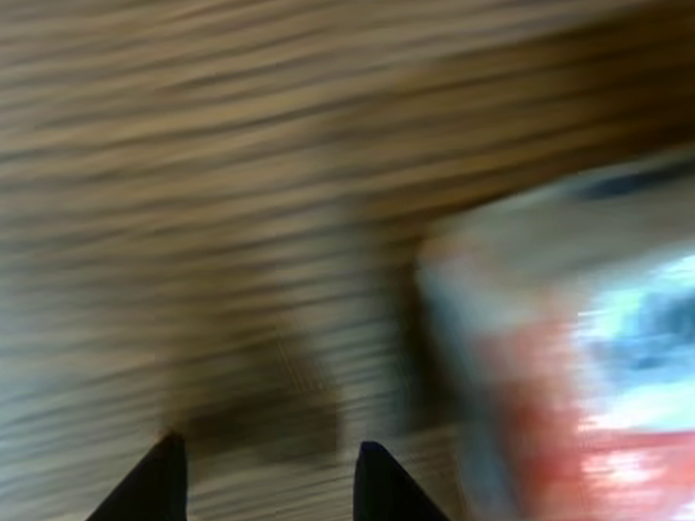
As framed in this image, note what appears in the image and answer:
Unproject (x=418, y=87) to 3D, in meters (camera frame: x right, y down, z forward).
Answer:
(0.009, -0.022, 0.080)

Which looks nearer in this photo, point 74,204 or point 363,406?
point 74,204

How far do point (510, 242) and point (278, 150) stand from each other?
33 mm

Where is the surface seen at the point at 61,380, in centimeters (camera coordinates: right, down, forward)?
(-4.1, 1.7, 8.3)

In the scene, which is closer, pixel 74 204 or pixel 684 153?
pixel 74 204

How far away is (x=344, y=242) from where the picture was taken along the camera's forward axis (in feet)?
0.285

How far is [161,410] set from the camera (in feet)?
0.295

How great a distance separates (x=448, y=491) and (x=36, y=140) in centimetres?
9.0

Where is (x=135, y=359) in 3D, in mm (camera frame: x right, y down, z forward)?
(-31, 14, 85)

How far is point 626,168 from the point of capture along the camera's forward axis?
9.4 centimetres

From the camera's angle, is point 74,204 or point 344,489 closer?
point 74,204

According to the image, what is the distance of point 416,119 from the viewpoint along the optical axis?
8.2 cm

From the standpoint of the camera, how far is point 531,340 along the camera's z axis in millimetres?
78

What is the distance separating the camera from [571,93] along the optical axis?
0.087m

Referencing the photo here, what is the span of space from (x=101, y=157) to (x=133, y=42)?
15 mm

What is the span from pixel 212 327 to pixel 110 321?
0.014 metres

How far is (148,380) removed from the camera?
0.087 m

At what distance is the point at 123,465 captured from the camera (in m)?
0.092

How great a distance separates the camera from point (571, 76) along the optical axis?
8.6 centimetres

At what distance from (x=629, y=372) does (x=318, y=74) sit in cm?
5.2

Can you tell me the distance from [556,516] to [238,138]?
2.64 inches
